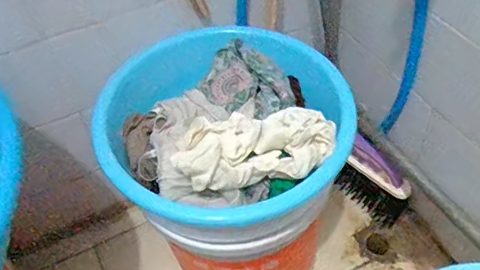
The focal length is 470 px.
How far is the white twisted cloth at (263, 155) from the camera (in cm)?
57.5
